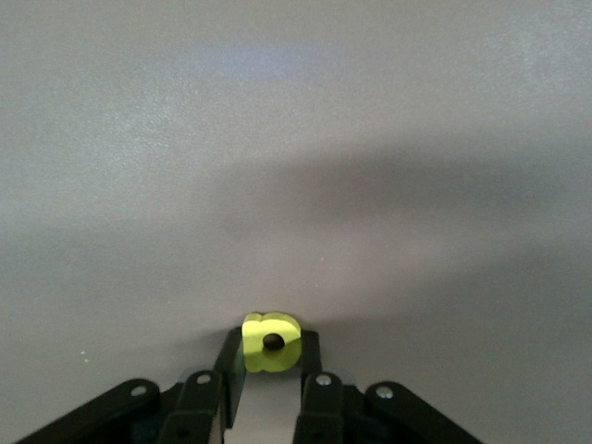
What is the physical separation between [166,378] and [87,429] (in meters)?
0.07

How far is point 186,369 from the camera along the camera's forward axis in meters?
0.16

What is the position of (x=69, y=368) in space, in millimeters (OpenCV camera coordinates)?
(-108, 69, 168)

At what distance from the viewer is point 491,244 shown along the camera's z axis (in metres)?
0.14

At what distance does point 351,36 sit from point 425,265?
94 mm

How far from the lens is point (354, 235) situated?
14.7cm

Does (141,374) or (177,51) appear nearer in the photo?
(177,51)

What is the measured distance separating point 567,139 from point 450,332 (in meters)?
0.09

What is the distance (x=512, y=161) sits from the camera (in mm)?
138

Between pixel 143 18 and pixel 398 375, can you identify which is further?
pixel 398 375

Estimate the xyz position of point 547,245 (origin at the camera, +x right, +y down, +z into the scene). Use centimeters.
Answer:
(10.0, 0.9, 14.3)

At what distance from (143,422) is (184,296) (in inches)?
2.34

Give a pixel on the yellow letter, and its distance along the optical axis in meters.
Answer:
(272,342), 0.154 meters

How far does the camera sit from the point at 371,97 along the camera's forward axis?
137mm

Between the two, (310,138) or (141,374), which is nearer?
(310,138)

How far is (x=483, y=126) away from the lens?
13.6cm

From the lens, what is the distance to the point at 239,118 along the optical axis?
0.464ft

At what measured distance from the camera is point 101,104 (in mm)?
144
